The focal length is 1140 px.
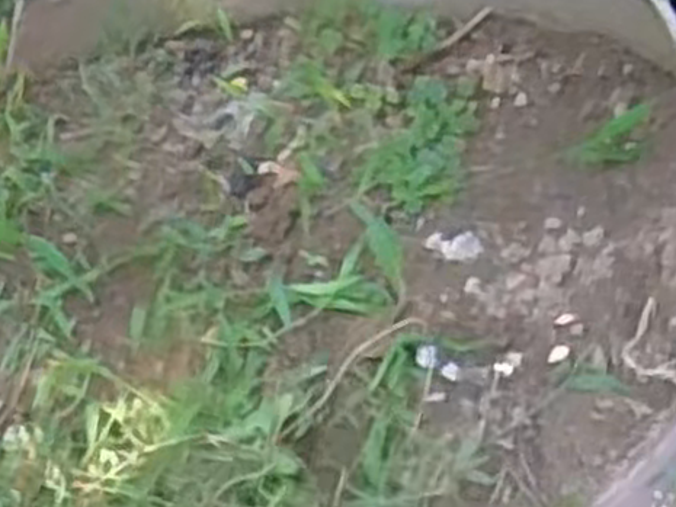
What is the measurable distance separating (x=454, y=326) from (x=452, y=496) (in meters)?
0.129

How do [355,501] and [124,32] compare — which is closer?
[355,501]

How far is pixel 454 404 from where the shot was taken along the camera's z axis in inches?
29.01

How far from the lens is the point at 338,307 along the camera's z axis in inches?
31.96

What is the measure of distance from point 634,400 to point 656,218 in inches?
5.23

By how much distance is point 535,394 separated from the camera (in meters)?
0.721

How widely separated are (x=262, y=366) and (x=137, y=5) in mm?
453

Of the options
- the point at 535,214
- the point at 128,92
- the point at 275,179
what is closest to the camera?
the point at 535,214

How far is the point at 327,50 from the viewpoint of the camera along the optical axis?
110.1cm

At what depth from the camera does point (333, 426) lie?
29.63 inches

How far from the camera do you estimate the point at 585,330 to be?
29.44 inches

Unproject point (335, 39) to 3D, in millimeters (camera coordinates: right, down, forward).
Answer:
(-3, -206, 1107)

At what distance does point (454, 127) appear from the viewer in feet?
3.049

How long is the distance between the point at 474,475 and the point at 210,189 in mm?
367

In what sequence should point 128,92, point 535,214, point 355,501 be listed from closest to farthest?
point 355,501 < point 535,214 < point 128,92

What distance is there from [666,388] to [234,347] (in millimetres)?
286

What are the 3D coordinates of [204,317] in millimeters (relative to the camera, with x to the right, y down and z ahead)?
(-97, 46, 824)

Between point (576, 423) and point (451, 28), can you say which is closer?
point (576, 423)

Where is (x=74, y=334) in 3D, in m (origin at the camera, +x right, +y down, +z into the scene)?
(-0.187, 0.058, 0.806)

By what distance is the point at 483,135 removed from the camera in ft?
3.085

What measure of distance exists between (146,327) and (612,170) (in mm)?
360

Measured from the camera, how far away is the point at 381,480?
70.5cm

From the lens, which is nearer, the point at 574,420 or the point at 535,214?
the point at 574,420
